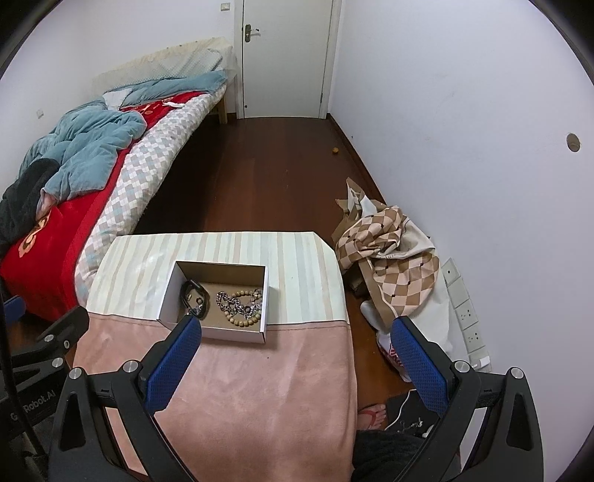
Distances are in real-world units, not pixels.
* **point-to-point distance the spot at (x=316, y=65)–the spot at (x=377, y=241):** 1942 mm.
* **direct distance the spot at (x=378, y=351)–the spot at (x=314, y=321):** 542 mm.
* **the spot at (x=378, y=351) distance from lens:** 788 mm.
